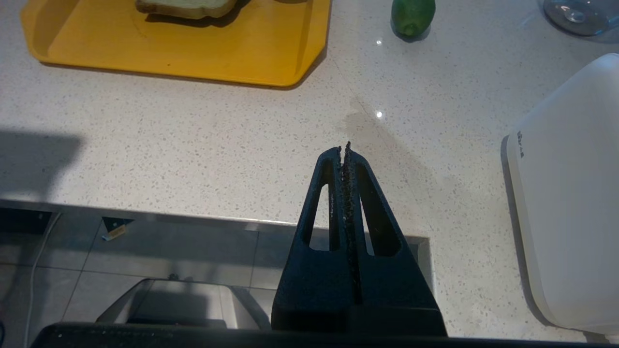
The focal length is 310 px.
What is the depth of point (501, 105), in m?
0.43
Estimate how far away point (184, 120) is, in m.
0.40
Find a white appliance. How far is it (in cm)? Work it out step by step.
Location: (564, 139)
Endpoints: (562, 84), (562, 326)
Size in the image = 326 − 84 = 242 px
Actual size ≈ 23.3 cm
Distance = focal length × actual size ÷ size in the image = 310 × 23.3 ÷ 242 = 29.8 cm
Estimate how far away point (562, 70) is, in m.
0.46
